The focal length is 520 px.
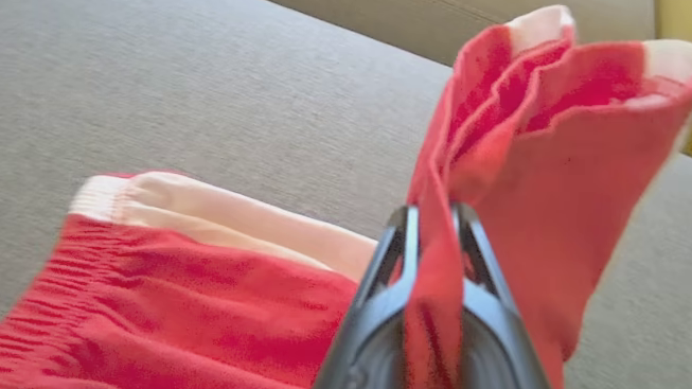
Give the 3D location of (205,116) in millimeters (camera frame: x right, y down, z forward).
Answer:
(-73, -42, 288)

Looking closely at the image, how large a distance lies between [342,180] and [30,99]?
16.6 cm

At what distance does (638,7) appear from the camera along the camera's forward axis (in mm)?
457

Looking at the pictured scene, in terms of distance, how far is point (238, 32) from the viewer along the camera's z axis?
0.341 metres

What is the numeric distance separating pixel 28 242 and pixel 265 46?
0.169m

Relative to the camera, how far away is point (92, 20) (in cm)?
33.5

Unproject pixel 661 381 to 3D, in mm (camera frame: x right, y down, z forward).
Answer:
(137, 82, 211)

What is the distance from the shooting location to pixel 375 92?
313 mm

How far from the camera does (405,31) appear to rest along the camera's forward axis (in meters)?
0.496

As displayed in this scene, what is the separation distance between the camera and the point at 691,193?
11.29 inches

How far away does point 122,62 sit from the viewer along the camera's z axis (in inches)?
12.26

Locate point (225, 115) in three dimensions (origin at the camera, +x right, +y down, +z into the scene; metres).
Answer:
(-0.063, -0.043, 0.290)

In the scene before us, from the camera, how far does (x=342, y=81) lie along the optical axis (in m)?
0.319

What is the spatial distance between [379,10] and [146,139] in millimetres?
297

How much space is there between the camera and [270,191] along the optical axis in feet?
0.850
